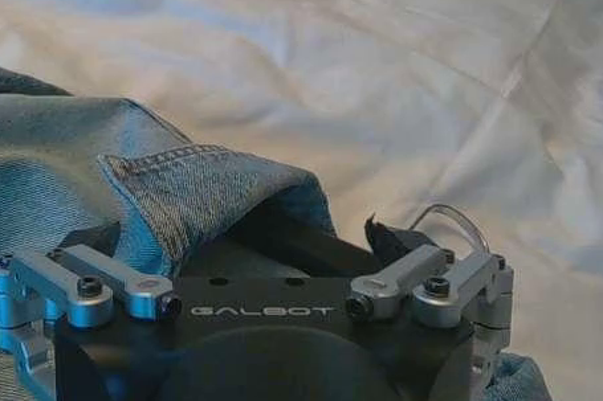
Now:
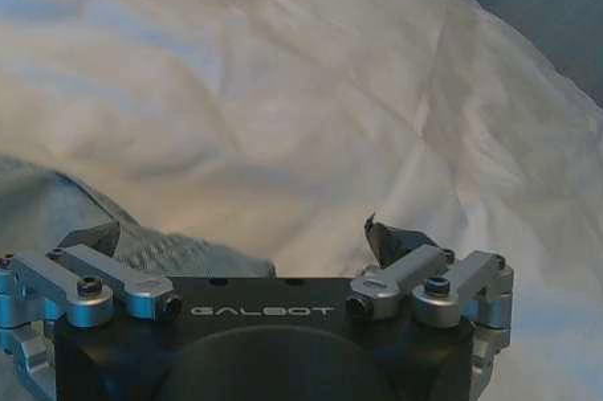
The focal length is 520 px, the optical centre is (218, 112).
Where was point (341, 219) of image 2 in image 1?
[408, 166]
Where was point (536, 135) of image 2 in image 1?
out of view
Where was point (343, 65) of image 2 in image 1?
[421, 43]
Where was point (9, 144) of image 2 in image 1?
[97, 95]
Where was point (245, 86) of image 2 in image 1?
[311, 57]
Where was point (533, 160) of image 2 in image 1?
out of view
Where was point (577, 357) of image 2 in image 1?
out of view
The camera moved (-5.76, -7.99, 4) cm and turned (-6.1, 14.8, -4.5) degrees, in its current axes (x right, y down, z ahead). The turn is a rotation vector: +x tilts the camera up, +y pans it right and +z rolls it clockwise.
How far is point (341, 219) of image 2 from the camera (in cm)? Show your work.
In image 1: (408, 166)
Lens distortion: small
Without the rotation = (408, 166) rotated by (6.1, -14.8, 4.5) degrees = (263, 117)
Shift in y = 117 - 219 = -102 px
Pixels from centre = 117 - 112 = 5 px
Depth = (focal length * move down - pixels from centre * move ahead) / shift = (520 * (-7.99) - 5 * 4) / (-102) = (-4154.8 - 20) / (-102) = -4174.8 / (-102) = 40.9 cm
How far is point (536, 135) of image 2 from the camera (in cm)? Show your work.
In image 1: out of view, so can't triangulate
Estimated depth ≈ 80.1 cm
